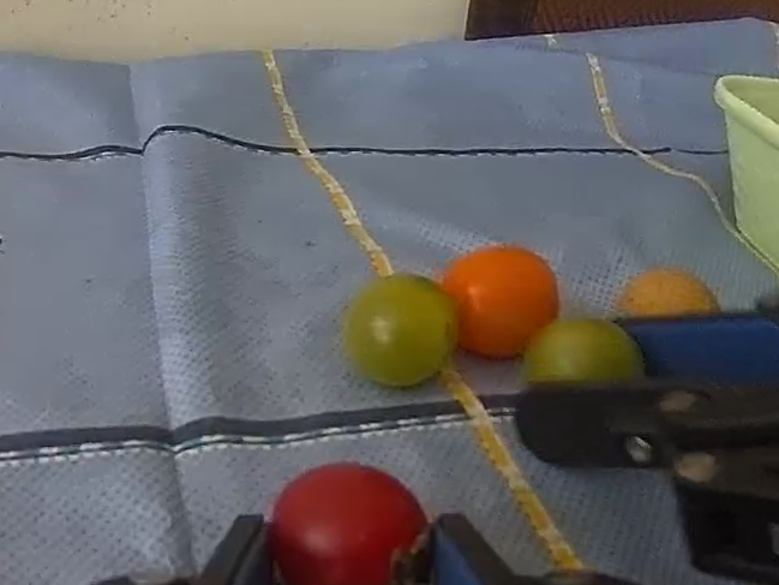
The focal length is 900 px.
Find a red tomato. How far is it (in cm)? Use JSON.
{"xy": [348, 553], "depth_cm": 13.9}
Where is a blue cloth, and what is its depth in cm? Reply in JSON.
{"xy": [54, 346], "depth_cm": 21.6}
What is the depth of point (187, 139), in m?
0.320
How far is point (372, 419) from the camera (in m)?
0.209
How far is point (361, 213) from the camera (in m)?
0.294
